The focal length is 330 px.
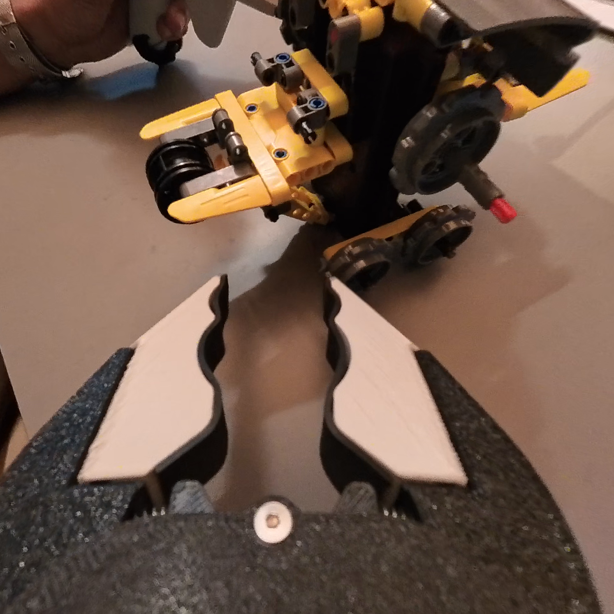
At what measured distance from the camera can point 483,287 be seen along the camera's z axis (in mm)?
195

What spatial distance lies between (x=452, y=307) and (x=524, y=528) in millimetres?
143

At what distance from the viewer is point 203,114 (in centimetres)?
14.9

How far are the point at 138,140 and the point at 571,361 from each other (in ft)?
1.024

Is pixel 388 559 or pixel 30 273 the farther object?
pixel 30 273

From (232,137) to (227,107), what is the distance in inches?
1.05

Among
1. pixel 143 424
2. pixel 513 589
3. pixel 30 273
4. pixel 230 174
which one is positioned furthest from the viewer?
pixel 30 273

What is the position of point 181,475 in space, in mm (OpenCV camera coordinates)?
(-25, 33, 63)

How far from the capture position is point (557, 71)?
4.24 inches

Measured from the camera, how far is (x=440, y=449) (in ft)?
0.227

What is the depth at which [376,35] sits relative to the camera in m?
0.112

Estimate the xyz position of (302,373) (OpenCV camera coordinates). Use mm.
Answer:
(-4, 34, 171)

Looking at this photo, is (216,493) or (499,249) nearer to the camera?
(216,493)

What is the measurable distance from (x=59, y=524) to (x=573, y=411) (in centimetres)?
20.1

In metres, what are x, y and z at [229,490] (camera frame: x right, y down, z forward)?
(-0.036, 0.083, 0.146)

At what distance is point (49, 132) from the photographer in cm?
25.0

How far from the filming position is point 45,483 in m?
0.056

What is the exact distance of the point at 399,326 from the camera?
0.602 ft

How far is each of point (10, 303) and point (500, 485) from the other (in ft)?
0.811

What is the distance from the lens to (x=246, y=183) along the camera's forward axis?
0.427ft

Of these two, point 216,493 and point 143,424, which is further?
point 216,493

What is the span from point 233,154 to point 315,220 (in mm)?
72

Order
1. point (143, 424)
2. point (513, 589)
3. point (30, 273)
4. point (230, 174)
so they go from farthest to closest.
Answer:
1. point (30, 273)
2. point (230, 174)
3. point (143, 424)
4. point (513, 589)
